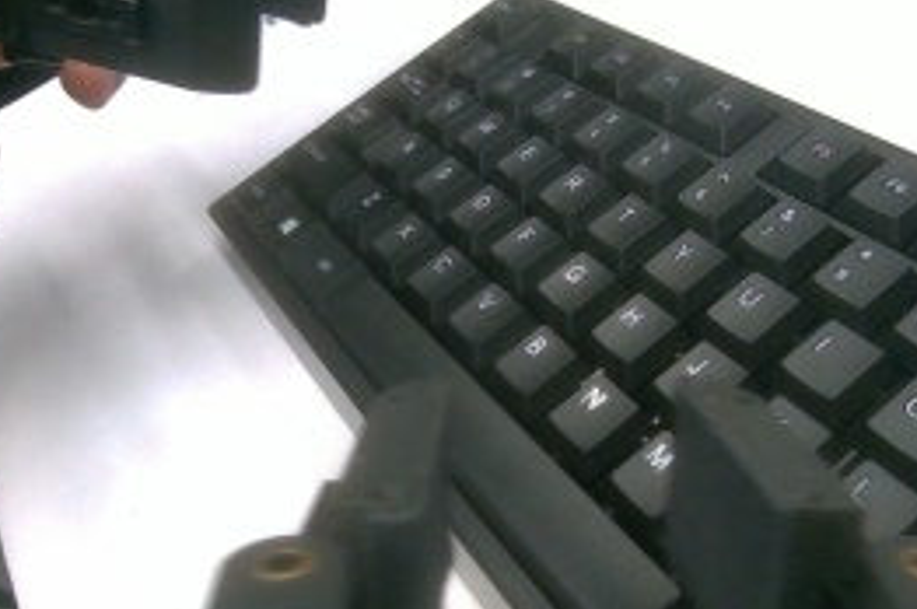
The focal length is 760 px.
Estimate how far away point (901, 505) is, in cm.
12.1
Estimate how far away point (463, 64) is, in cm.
23.2
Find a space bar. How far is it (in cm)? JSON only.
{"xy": [600, 579], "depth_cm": 13.1}
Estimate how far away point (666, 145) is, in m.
0.18
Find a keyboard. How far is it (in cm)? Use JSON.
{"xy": [568, 225], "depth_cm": 18.2}
